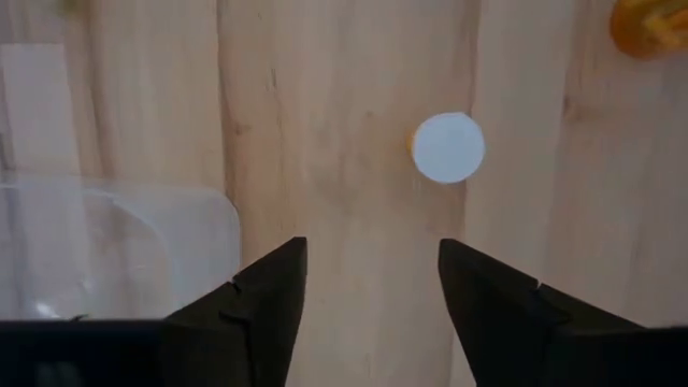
**The spot at <496, 321> and the spot at <485, 218>: which of them is farther from the lens?
A: the spot at <496, 321>
B: the spot at <485, 218>**
B: the spot at <485, 218>

**Guess how far the spot at <255, 102> is from the lens.
A: 690 millimetres
B: 367 millimetres
C: 195 millimetres
D: 103 millimetres**
C: 195 millimetres

**Give me the depth of the spot at <443, 315>.
A: 208 millimetres
B: 774 millimetres
C: 323 millimetres
D: 500 millimetres**
A: 208 millimetres

